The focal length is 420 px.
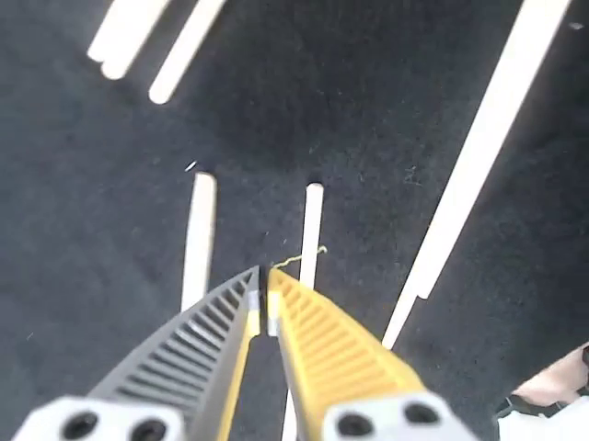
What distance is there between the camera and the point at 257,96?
14.2 centimetres

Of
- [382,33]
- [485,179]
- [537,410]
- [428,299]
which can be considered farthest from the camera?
[537,410]

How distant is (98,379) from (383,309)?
0.461ft

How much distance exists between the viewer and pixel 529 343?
191 millimetres

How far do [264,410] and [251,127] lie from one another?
146mm

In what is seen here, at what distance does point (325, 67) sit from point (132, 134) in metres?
0.070

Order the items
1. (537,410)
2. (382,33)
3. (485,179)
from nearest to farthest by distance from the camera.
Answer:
(382,33), (485,179), (537,410)

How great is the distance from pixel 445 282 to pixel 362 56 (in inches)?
3.91

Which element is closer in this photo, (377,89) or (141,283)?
(377,89)

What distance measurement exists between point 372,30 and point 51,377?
20.9 cm

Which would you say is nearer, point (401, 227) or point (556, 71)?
point (556, 71)

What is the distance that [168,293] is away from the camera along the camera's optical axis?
0.591 feet

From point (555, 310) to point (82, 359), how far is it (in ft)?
0.707

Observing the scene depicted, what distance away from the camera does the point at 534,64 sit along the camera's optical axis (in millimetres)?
137

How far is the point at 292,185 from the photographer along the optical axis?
157 millimetres

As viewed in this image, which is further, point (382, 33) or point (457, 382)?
point (457, 382)

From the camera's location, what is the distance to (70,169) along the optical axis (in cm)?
15.4

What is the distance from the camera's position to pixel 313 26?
0.131 metres

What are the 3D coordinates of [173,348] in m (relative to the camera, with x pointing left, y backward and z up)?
(0.024, -0.091, -0.029)

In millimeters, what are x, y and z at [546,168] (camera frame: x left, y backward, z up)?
(-96, -154, 17)

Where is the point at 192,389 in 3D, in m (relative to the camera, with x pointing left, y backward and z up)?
(0.018, -0.081, -0.034)

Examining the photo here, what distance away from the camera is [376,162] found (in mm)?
152

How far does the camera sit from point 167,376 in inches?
3.31
